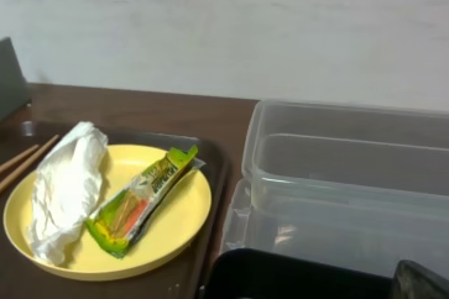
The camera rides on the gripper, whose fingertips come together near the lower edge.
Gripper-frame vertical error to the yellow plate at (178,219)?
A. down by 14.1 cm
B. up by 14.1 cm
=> A
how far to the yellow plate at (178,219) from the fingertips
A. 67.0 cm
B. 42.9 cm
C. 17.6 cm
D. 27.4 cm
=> D
